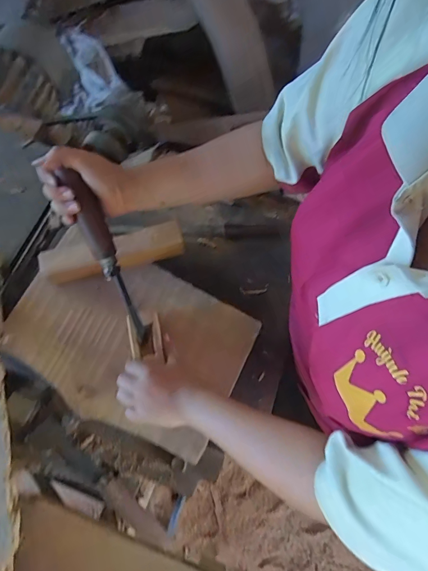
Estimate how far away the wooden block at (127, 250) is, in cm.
56.3
